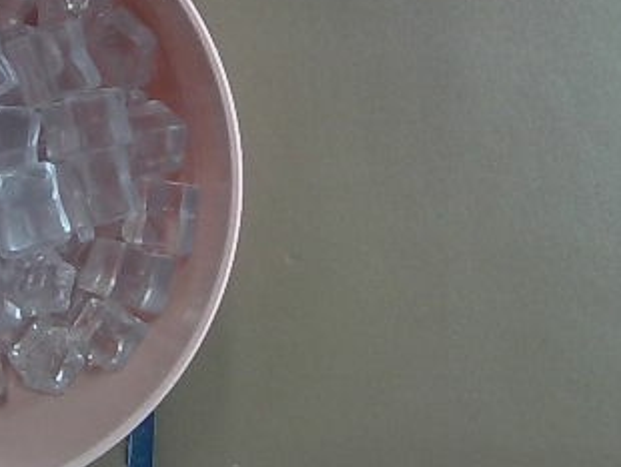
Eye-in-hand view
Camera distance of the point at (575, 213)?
39.1 cm.

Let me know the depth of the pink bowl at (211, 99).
28.1 cm.

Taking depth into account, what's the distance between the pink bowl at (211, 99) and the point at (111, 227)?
6.2 cm.

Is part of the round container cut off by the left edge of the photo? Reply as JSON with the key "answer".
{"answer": "yes"}

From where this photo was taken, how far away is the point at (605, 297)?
39.5 cm.

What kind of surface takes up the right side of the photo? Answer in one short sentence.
It is a plain, flat, greyish-brown surface.

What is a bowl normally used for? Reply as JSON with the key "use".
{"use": "holding food or other items"}

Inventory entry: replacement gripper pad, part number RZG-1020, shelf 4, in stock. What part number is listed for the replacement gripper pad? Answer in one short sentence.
The part number is RZG-1020.

